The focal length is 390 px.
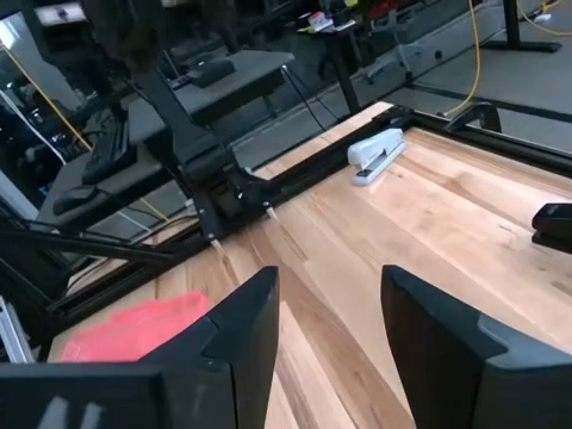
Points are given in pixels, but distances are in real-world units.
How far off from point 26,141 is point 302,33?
8.069 feet

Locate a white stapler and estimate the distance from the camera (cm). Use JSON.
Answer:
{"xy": [377, 153], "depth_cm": 63.7}

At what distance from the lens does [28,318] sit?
61.6cm

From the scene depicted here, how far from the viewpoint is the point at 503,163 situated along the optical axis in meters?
0.522

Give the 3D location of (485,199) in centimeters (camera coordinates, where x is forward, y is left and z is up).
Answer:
(47.9, -25.2, 1.9)

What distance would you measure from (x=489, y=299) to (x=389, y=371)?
120mm

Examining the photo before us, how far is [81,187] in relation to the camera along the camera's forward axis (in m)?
0.981

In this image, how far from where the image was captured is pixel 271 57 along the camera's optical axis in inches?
42.52

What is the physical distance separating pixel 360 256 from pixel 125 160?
2.612 ft

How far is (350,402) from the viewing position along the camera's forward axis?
0.344m

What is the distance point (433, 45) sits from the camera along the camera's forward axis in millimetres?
3518

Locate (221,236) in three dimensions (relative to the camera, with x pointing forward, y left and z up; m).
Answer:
(0.658, 0.109, -0.037)

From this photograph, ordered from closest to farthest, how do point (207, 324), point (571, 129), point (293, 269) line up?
1. point (207, 324)
2. point (293, 269)
3. point (571, 129)

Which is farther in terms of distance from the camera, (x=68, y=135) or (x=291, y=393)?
(x=68, y=135)

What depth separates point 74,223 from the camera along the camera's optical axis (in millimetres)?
927

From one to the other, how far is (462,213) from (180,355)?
481 millimetres

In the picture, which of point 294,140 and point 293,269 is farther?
point 294,140

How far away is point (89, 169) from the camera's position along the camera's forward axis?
1.083m
